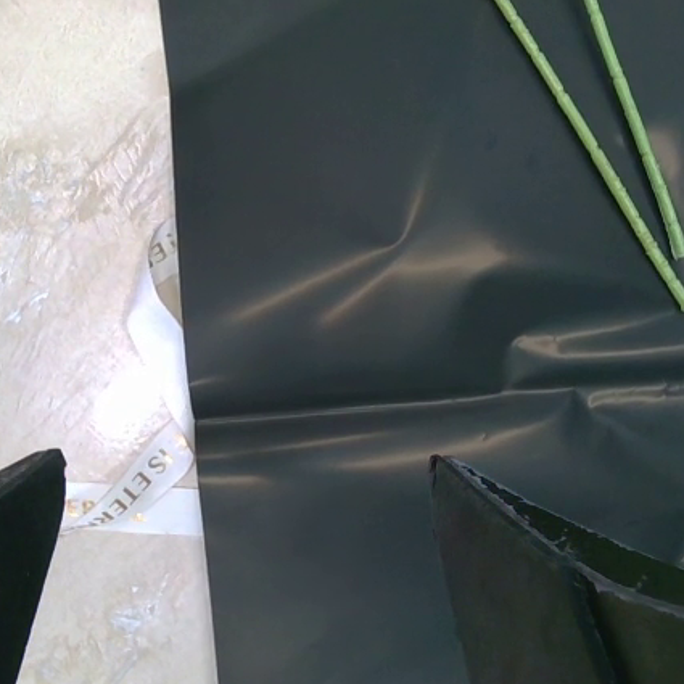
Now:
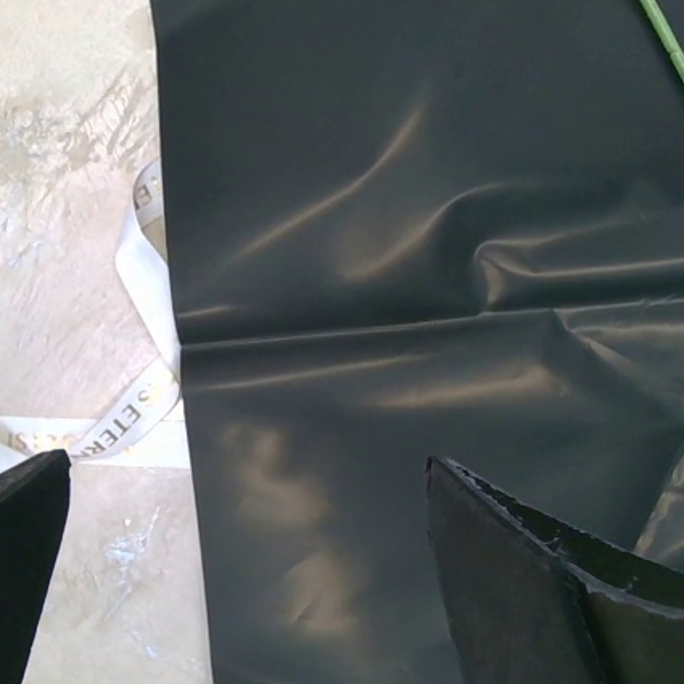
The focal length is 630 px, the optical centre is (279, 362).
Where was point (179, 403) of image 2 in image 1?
[192, 469]
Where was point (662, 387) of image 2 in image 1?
[678, 466]
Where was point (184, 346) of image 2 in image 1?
[198, 417]
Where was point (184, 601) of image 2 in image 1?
[192, 668]
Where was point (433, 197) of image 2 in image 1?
[461, 269]
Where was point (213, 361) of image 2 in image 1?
[228, 429]
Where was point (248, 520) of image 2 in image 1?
[261, 590]
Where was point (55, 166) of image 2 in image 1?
[61, 216]
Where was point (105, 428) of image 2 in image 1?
[114, 499]
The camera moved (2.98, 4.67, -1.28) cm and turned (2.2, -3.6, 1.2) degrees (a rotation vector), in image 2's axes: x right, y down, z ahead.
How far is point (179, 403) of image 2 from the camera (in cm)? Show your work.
In image 1: (192, 469)
Lens distortion: small
With the camera's turn undone = (192, 469) rotated by (-2.2, 3.6, -1.2) degrees = (234, 495)
Disparity in y = 495 - 403 = 92 px
Pixels from centre = 495 - 362 = 133 px
Depth = (focal length × move down - pixels from centre × move ahead) / disparity = (630 × 4.67 - 133 × (-1.28)) / 92 = (2942.1 - (-170.24)) / 92 = 3112.34 / 92 = 33.8 cm
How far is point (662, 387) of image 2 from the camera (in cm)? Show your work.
In image 1: (678, 466)
Lens distortion: small
With the camera's turn undone = (678, 466) rotated by (-2.2, 3.6, -1.2) degrees = (741, 487)
Disparity in y = 487 - 387 = 100 px
Pixels from centre = 487 - 362 = 125 px
Depth = (focal length × move down - pixels from centre × move ahead) / disparity = (630 × 4.67 - 125 × (-1.28)) / 100 = (2942.1 - (-160)) / 100 = 3102.1 / 100 = 31.0 cm
